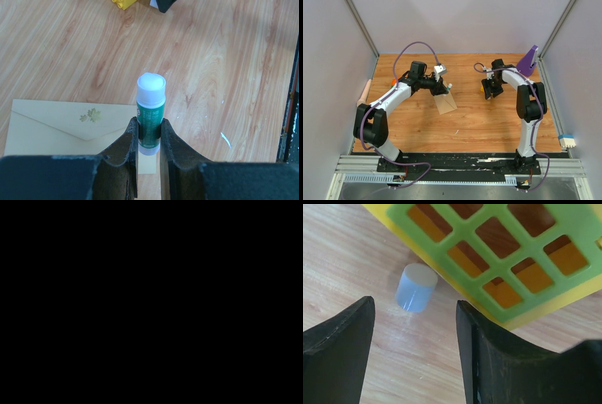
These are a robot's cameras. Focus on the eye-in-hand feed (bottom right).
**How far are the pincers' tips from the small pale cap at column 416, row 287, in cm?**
roughly 1.4 cm

